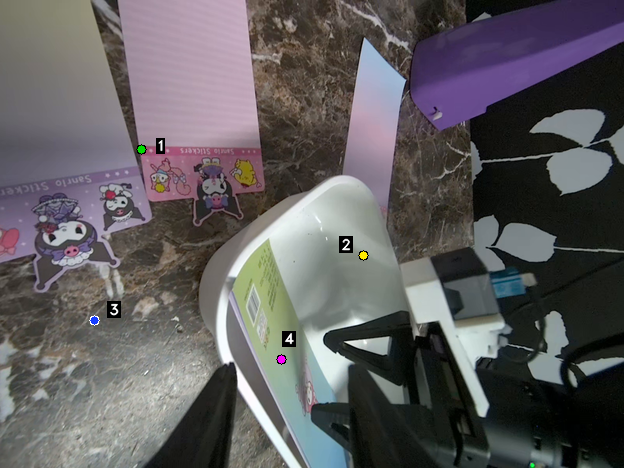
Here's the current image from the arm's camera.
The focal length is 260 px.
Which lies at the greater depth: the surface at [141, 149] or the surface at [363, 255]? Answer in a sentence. It would be the surface at [363, 255].
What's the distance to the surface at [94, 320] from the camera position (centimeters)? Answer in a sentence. I'd say 14.8 centimetres.
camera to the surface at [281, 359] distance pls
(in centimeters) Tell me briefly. About 17.9 centimetres.
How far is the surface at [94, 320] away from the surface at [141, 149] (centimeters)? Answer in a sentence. It's about 10.4 centimetres.
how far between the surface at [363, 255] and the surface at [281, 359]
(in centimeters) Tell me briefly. About 13.6 centimetres apart.
